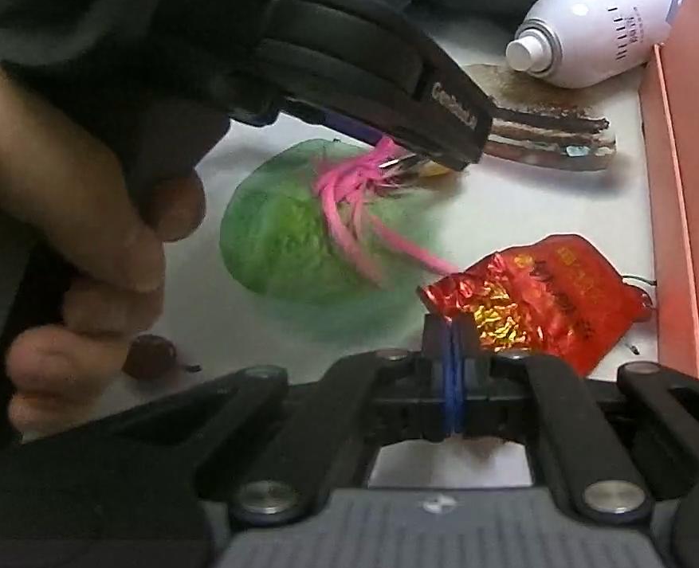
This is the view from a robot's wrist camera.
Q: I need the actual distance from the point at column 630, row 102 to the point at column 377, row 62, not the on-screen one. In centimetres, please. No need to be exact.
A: 26 cm
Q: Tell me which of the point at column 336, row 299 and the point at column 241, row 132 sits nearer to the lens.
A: the point at column 336, row 299
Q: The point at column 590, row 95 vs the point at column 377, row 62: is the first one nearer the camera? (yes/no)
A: no
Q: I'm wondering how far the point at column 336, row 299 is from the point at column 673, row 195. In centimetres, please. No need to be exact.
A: 15 cm
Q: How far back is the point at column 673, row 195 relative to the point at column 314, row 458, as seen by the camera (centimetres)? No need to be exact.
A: 16 cm
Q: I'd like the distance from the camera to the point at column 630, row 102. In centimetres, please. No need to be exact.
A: 31 cm
